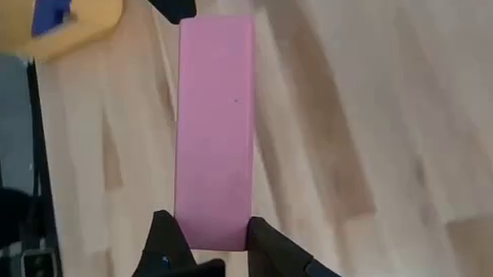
For someone facing the lens head-on, which arm, right or left, would have to reach across their body to touch the yellow bin @ (12, 37)?
=> left
If the photo were flipped horizontally, which side would the yellow bin @ (12, 37) be on, right or left?
=> right
